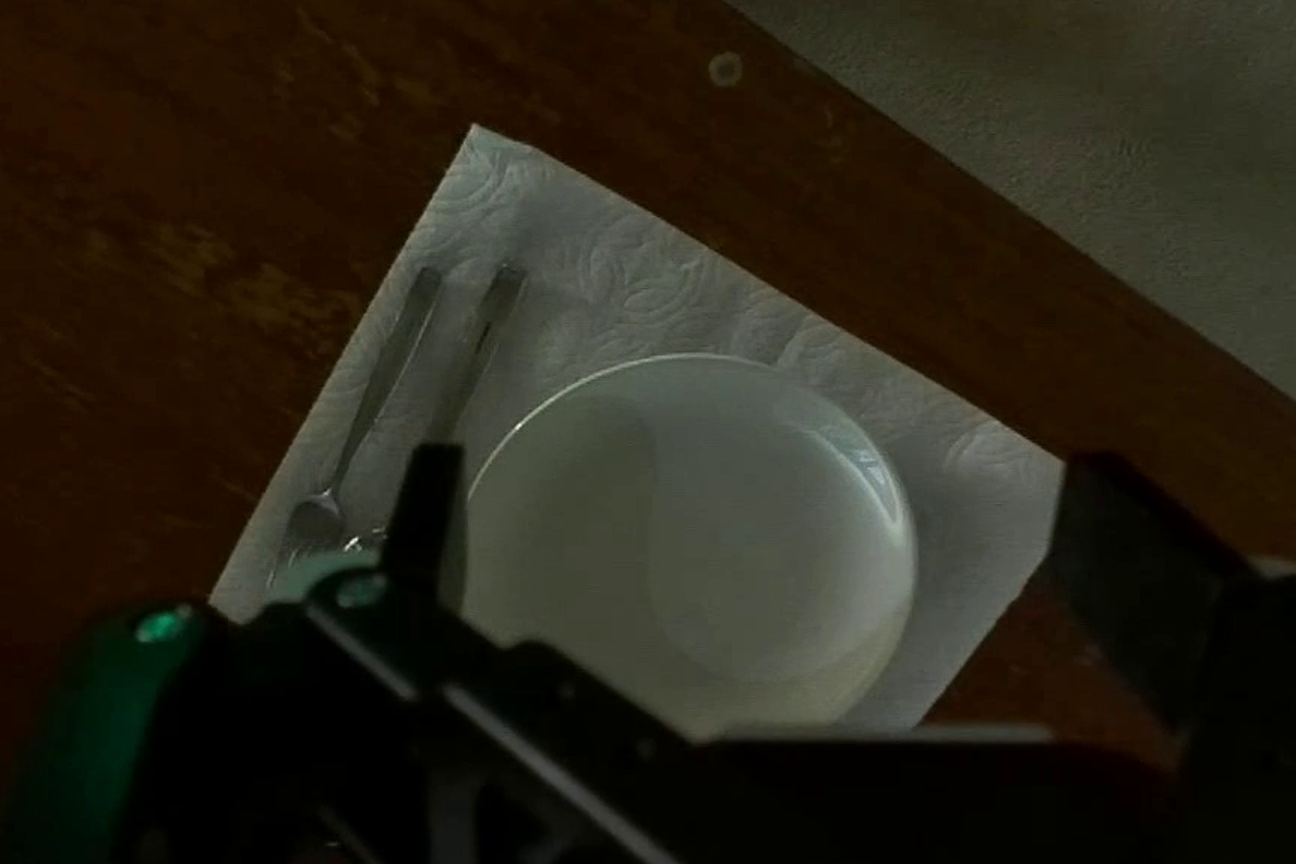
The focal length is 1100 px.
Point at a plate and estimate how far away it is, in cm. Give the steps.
Pixel: (698, 531)
Edges: (506, 438), (900, 635)
Size in the image = √((900 − 506)² + (635 − 438)²) = 441 px
Actual size ≈ 22.1 cm
Distance = focal length × actual size / size in the image = 1100 × 22.1 / 441 = 55.1 cm
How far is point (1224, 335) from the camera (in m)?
1.309
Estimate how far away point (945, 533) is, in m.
0.545
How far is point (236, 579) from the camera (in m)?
0.554
